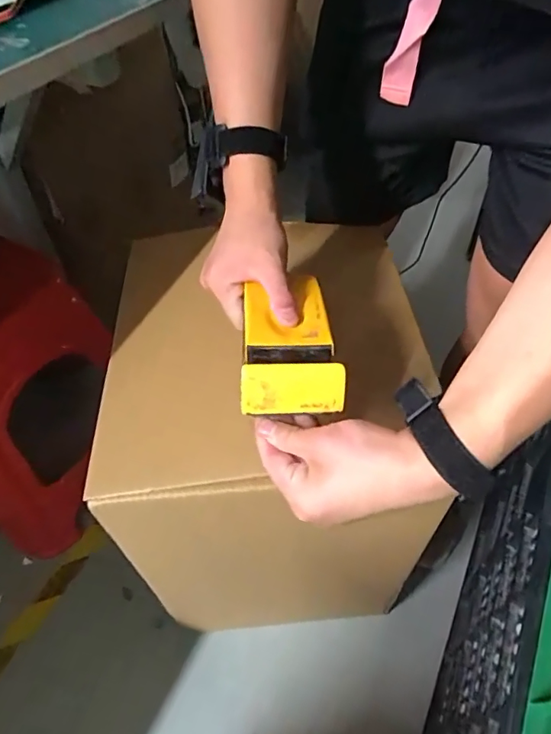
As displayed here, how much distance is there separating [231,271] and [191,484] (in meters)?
0.183

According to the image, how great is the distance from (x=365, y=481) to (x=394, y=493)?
0.060 feet

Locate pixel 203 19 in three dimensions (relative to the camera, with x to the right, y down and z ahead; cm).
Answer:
(-5.7, -27.4, 37.7)

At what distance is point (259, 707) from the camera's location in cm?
72.8

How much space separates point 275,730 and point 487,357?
2.323 feet

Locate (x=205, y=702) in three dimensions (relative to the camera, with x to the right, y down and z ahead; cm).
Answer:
(-10.5, 50.4, 72.0)

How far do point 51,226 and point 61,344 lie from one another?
12.10 inches

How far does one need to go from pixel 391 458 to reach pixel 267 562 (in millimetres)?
424

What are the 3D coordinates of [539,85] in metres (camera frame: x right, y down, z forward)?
(0.231, -0.245, 0.418)

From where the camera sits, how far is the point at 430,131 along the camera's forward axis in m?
0.508

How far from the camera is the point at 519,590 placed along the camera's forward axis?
1.720 feet

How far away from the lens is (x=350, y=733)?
85.7 centimetres

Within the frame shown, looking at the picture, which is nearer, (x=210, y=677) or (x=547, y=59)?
(x=547, y=59)

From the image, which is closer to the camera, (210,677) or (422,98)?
(422,98)

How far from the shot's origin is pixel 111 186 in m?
1.028

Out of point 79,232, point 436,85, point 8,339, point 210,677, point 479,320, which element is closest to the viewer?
point 436,85

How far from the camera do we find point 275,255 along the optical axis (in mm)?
393

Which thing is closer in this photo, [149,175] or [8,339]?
[8,339]

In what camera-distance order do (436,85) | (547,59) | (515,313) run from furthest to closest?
(436,85) > (547,59) > (515,313)

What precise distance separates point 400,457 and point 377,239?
406mm

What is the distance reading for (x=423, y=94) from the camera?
483 millimetres

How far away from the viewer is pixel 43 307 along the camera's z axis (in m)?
0.700

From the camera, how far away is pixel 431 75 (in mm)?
468
